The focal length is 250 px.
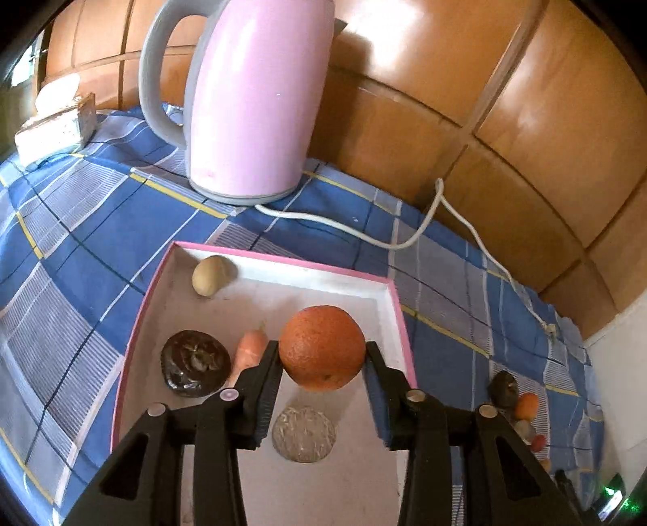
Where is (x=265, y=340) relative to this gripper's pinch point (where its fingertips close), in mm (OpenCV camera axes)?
(-35, 3, 23)

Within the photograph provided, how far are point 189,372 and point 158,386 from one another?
0.034m

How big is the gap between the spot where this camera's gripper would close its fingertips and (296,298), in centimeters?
7.6

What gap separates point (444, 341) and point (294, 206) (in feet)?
0.729

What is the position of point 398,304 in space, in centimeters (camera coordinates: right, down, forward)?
(6.3, 1.9, 19.6)

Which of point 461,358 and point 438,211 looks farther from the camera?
point 438,211

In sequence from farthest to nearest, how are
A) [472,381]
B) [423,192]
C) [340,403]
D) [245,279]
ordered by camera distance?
1. [423,192]
2. [472,381]
3. [245,279]
4. [340,403]

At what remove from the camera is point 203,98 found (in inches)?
6.26

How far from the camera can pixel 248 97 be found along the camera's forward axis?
163mm

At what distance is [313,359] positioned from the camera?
0.308ft

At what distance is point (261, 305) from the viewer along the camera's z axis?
188 millimetres

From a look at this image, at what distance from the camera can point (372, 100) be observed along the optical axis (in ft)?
0.948

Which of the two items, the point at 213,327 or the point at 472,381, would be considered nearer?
the point at 213,327

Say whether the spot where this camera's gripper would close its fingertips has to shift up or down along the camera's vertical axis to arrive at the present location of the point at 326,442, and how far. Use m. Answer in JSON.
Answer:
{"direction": "down", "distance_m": 0.055}

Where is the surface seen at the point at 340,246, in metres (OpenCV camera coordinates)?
(0.020, -0.036, 0.256)

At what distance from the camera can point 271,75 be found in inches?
5.98

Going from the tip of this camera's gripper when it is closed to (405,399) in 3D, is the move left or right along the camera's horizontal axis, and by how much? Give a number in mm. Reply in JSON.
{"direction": "right", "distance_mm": 28}

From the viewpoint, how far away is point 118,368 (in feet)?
0.400

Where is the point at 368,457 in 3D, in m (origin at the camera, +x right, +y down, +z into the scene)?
(0.033, 0.123, 0.140)

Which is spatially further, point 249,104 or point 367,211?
point 367,211

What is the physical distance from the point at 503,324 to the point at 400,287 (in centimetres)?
19.9

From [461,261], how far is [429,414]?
0.333 meters

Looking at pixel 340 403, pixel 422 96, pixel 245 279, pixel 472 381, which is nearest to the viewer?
pixel 340 403

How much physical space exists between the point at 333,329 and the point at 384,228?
0.238 meters

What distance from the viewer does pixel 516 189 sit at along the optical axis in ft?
0.981

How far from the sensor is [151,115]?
0.155 metres

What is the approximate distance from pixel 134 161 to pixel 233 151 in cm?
19.4
